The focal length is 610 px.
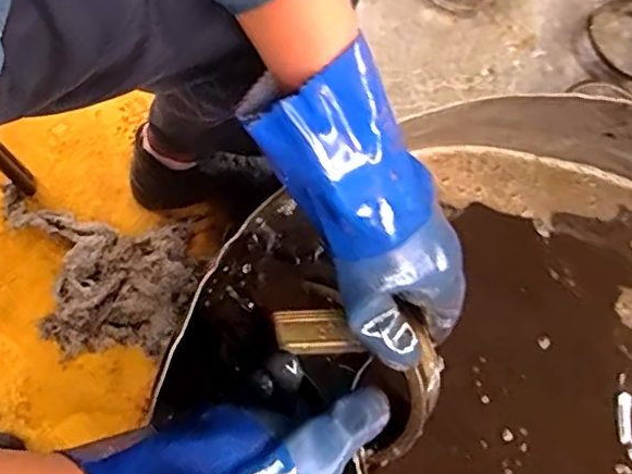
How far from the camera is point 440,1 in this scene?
0.903 meters

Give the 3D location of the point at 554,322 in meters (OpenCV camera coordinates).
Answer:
(0.178, 0.066, 0.523)

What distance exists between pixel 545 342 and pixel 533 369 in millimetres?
23

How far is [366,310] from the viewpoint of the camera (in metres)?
0.387

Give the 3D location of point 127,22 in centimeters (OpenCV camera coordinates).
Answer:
(-12.6, -14.4, 38.6)

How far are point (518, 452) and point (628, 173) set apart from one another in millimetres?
242

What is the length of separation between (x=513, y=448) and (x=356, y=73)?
0.313m

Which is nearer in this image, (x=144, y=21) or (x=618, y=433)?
(x=144, y=21)

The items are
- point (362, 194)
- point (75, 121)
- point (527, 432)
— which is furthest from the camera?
point (75, 121)

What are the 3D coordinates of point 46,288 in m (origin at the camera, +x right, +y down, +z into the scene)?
(-0.343, 0.066, 0.717)

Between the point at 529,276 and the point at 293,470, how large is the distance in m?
0.281

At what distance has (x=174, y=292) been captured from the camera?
2.206 feet

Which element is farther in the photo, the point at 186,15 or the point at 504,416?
the point at 504,416

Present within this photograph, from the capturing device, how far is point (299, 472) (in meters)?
0.336

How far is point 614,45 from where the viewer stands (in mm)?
983

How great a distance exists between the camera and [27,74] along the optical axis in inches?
16.72

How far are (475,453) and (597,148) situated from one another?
0.259m

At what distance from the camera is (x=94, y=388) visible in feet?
2.303

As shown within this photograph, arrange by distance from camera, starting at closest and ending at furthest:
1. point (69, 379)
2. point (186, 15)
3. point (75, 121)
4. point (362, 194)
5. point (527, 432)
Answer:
point (362, 194) < point (186, 15) < point (527, 432) < point (69, 379) < point (75, 121)

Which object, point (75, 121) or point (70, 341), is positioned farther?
point (75, 121)

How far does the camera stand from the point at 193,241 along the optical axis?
77.9 centimetres

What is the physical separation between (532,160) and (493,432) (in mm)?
224

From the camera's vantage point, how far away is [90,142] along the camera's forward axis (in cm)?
78.5
